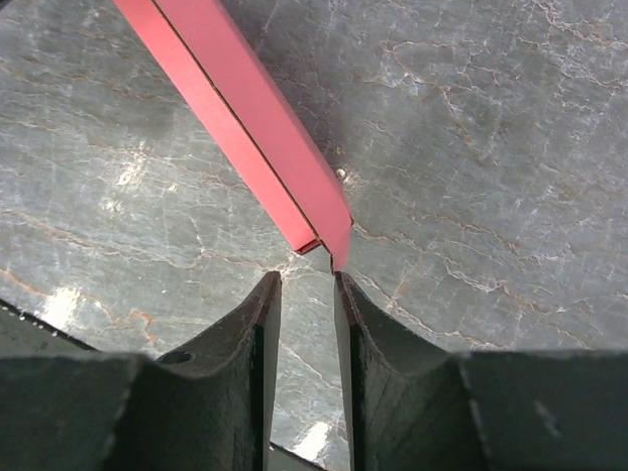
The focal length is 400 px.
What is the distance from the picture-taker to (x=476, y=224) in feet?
0.776

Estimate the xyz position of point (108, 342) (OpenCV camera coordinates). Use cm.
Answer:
(-13.5, 7.0, 25.7)

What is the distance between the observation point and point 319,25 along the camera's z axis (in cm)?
20.2

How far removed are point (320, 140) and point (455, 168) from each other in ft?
0.260

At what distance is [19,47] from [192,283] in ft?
0.510

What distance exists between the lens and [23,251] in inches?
9.31

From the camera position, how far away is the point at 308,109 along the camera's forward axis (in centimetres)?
21.4

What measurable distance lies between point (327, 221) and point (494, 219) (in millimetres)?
142

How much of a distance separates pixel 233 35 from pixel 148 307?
181 millimetres

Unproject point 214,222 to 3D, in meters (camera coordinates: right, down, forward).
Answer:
(-0.059, -0.008, 0.233)

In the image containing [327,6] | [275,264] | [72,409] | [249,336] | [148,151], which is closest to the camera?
[72,409]

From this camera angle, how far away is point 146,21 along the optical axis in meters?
0.130

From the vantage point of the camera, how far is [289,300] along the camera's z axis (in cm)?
25.0

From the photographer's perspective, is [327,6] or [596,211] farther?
[596,211]

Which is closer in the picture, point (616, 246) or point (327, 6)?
point (327, 6)

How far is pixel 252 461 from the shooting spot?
7.9 cm

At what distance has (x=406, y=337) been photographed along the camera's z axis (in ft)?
0.286

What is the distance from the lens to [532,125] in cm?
21.9

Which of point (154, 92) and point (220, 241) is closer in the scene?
point (154, 92)

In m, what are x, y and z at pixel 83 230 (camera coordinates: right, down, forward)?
(-0.138, -0.003, 0.233)

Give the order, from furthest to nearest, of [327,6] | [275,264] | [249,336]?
[275,264]
[327,6]
[249,336]

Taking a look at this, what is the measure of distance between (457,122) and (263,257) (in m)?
0.136

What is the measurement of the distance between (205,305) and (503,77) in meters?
0.218
